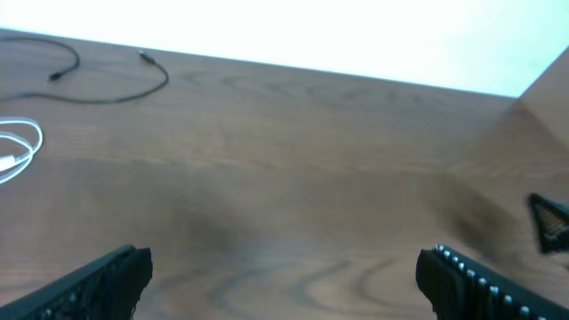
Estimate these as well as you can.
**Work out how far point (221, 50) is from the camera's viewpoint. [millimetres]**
708 millimetres

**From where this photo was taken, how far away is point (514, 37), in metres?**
0.804 metres

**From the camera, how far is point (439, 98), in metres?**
0.841 metres

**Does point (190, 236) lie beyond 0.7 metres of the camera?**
No

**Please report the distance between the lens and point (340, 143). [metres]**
0.616 metres

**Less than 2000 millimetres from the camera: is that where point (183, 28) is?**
Yes

